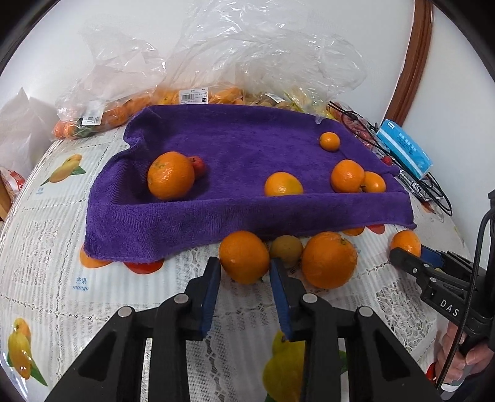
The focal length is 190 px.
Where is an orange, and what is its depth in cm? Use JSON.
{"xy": [243, 254], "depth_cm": 10.8}
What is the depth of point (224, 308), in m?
0.115
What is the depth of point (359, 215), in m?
0.168
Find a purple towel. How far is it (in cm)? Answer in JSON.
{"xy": [244, 144], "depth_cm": 24.1}
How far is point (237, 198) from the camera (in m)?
0.129
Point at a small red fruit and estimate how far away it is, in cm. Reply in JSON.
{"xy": [198, 164], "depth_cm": 17.2}
